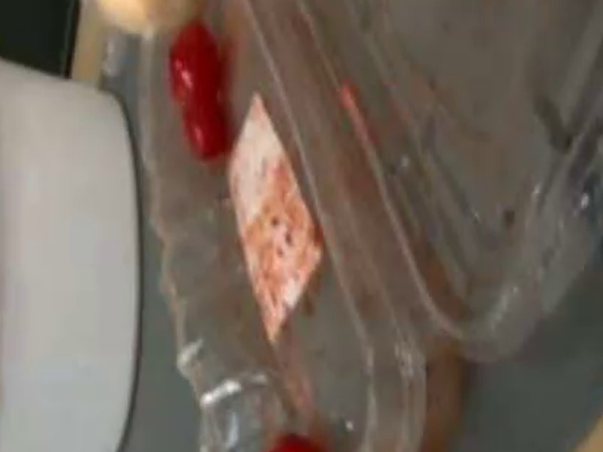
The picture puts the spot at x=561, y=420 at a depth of 15.7 cm.
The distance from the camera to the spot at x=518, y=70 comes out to 16.3 cm.
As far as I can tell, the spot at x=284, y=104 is 25.1 cm from the camera.
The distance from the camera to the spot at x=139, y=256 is 42.5 cm.
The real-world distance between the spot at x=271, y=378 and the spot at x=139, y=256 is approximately 19.4 cm.
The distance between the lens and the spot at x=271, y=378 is 25.3 cm.
